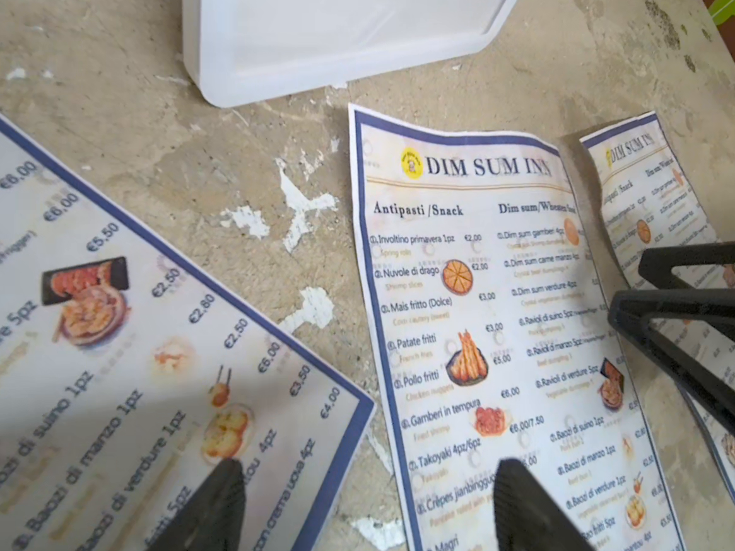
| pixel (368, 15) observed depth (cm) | 15.3 |
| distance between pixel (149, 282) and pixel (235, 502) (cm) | 6.1 |
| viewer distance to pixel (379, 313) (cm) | 15.5 |
